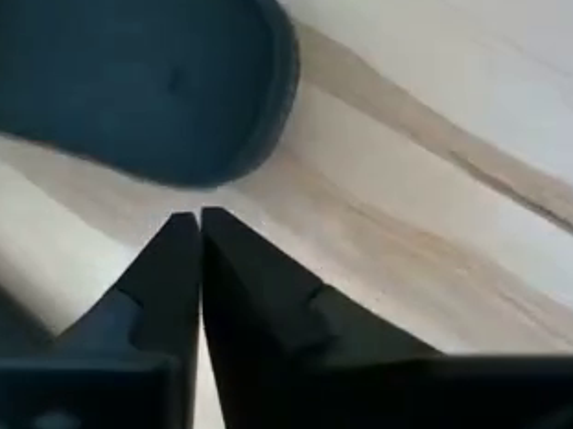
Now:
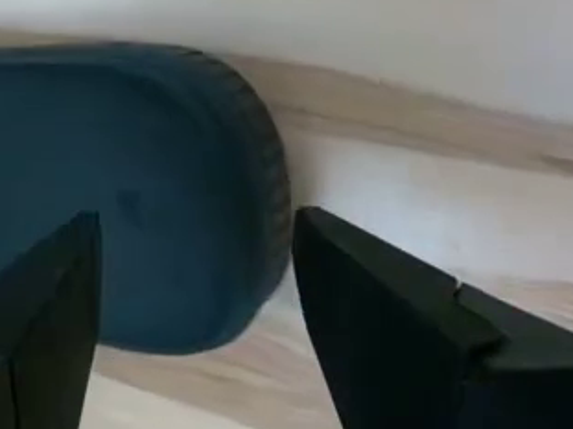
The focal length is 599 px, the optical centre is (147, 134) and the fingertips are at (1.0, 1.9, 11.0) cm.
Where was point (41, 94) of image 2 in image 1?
out of view
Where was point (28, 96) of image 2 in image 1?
out of view
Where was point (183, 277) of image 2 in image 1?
[199, 140]
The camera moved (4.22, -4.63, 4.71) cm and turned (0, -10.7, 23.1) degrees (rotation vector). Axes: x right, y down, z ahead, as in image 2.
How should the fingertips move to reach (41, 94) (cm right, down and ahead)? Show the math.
Match in image 1: out of view, so can't triangulate
Estimated depth ~ 15.4 cm
Right of the camera = (x - centre x) * depth / focal length = (41 - 147) * 15.4 / 599 = -2.7 cm
Down from the camera = (y - centre y) * depth / focal length = (94 - 134) * 15.4 / 599 = -1.0 cm
Offset = (right, down, depth) - fingertips = (-2.7, -1.0, 15.4) - (1.0, 1.9, 11.0) = (-3.7, -2.9, 4.4) cm
Between the fingers? no
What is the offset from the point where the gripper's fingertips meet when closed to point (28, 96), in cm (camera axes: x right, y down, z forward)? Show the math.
Match in image 1: out of view, so can't triangulate
Estimated depth ~ 15.7 cm
Right of the camera = (x - centre x) * depth / focal length = (28 - 147) * 15.7 / 599 = -3.1 cm
Down from the camera = (y - centre y) * depth / focal length = (96 - 134) * 15.7 / 599 = -1.0 cm
Offset = (right, down, depth) - fingertips = (-3.1, -1.0, 15.7) - (1.0, 1.9, 11.0) = (-4.1, -2.9, 4.7) cm
Between the fingers? no
